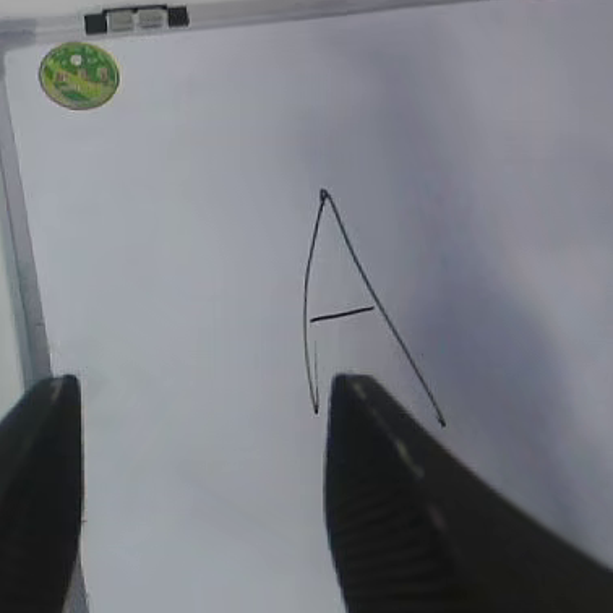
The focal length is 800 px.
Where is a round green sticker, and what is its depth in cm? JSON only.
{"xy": [78, 70], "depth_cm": 56.0}
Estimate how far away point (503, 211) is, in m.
0.569
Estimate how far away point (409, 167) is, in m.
0.571
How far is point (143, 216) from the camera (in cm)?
52.4
